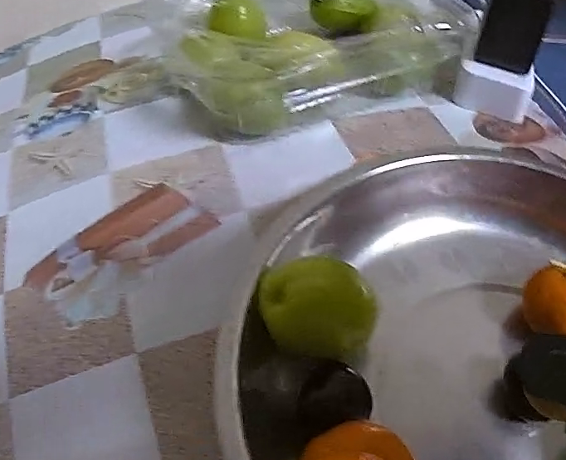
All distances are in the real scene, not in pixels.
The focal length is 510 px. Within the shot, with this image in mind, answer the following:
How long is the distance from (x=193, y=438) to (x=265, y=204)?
4.87 inches

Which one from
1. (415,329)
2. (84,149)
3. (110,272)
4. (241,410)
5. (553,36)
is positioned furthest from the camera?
(553,36)

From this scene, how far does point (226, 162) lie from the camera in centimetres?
28.6

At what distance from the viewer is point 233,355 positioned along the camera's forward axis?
17.2 cm

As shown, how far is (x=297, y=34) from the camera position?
1.016 ft

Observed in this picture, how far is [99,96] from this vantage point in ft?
1.12

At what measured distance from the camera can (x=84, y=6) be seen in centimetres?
43.7

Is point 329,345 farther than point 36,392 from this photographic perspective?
No

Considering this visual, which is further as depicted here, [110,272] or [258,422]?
[110,272]

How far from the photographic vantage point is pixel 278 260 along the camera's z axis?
7.95 inches

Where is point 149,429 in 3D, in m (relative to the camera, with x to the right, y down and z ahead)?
(-0.055, 0.076, 0.187)

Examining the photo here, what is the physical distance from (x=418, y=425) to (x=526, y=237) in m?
0.12

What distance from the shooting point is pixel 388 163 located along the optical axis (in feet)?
0.76

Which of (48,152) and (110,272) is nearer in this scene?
(110,272)

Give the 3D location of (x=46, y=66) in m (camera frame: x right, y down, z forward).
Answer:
(-0.196, -0.149, 0.385)

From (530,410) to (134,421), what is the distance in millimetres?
158

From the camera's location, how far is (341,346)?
18.0 centimetres

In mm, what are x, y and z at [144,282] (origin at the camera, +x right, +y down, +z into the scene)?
(-65, 22, 234)

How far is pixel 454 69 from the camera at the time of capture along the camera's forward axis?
12.51 inches

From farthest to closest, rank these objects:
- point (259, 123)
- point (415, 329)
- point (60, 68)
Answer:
1. point (60, 68)
2. point (259, 123)
3. point (415, 329)

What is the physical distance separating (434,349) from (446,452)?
0.04m

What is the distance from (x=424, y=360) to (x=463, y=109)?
190 millimetres

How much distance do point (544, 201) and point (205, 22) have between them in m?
0.24
